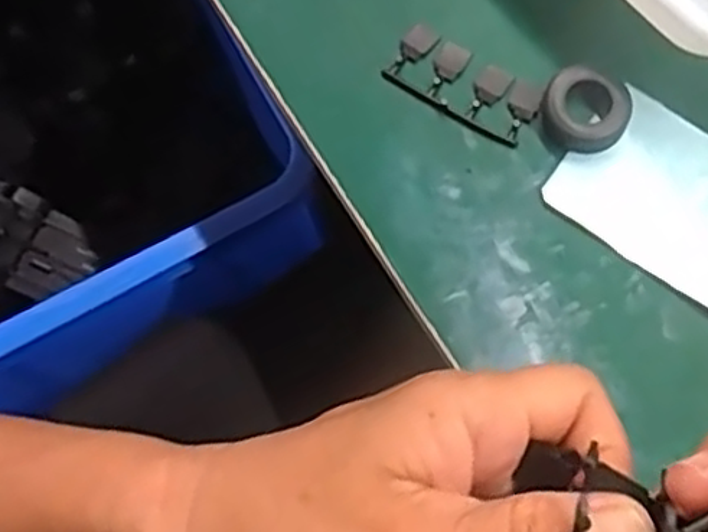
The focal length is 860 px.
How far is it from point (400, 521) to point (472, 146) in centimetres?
19.7

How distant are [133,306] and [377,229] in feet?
0.795

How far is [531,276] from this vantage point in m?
0.353

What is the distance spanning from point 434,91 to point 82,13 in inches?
20.15

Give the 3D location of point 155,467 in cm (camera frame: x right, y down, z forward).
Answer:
(-5.2, 5.2, 25.4)

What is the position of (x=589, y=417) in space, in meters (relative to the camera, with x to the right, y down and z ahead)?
(0.064, 0.040, 0.233)

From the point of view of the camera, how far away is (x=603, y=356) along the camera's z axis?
1.125 ft

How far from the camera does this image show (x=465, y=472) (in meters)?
0.224

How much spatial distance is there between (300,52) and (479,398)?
220mm

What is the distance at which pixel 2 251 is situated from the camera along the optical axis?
752 mm

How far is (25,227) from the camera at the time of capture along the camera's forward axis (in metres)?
0.750

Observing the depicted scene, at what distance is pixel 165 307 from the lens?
0.589 metres

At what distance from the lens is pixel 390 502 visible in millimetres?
214

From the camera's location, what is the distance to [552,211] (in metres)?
0.357

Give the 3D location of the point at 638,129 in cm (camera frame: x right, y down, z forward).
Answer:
(12.6, -6.0, 36.2)

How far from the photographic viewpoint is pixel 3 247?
0.752m
